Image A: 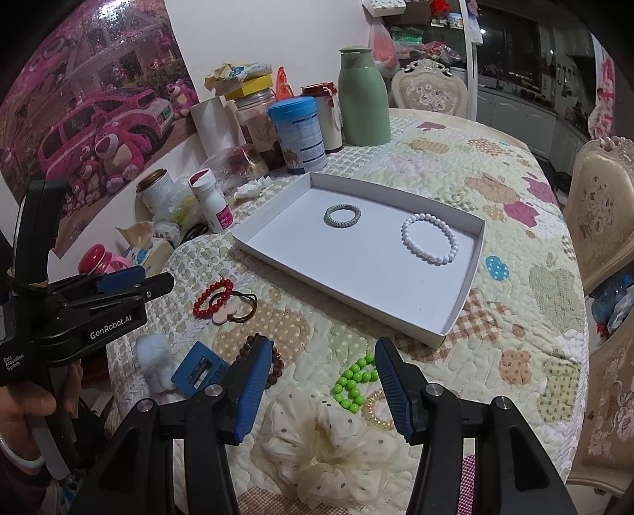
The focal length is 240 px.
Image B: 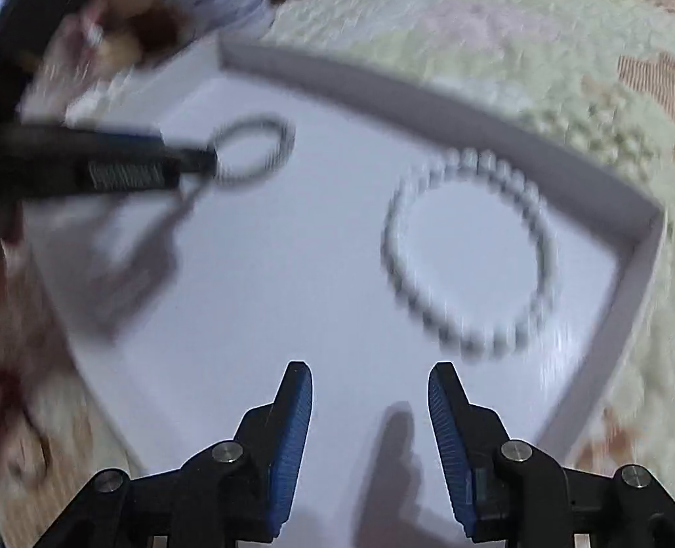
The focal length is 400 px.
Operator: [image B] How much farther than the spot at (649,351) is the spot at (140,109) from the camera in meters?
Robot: 0.139 meters farther.
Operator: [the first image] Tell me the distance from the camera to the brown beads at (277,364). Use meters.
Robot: Close to 0.255 meters.
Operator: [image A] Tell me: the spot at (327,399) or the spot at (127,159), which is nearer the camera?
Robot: It's the spot at (327,399).
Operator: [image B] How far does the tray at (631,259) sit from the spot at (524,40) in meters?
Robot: My estimate is 0.211 meters.
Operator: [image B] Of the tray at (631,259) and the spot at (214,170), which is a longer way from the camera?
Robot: Probably the spot at (214,170).
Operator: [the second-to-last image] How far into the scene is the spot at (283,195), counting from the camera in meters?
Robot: Close to 0.429 meters.
